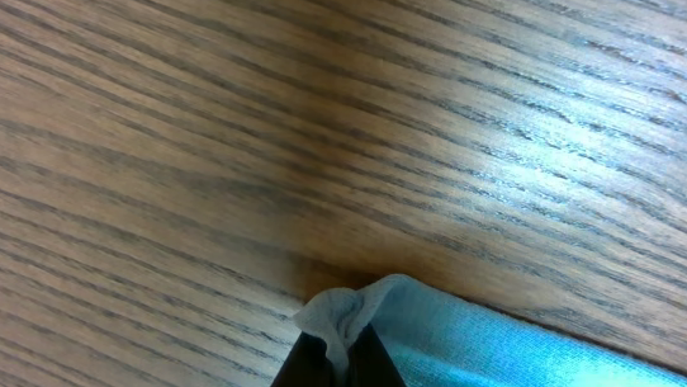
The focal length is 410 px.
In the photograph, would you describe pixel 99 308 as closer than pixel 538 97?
No

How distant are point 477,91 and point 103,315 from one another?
0.358 ft

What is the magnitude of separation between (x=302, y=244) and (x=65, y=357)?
79mm

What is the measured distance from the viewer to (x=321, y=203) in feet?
0.306

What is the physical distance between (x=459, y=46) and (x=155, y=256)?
0.284 ft

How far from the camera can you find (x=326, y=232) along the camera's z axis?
95 mm

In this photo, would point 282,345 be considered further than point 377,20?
Yes

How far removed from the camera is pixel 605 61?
0.078 meters

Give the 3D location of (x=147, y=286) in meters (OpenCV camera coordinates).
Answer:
(-0.050, 0.024, 0.106)

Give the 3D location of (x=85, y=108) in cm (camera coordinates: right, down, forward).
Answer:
(-6.2, -2.0, 9.7)

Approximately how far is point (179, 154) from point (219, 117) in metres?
0.014

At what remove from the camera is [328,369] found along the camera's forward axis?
68 millimetres

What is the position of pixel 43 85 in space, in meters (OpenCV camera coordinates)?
(-0.072, -0.026, 0.098)

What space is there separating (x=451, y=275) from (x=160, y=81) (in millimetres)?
79

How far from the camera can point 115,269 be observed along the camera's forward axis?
4.18 inches

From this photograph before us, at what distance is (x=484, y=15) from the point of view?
80mm

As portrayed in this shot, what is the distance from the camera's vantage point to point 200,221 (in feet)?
0.325

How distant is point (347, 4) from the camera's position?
0.272 feet

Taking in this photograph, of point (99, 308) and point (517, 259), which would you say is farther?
point (99, 308)

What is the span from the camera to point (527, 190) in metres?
0.086

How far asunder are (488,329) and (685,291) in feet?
0.133
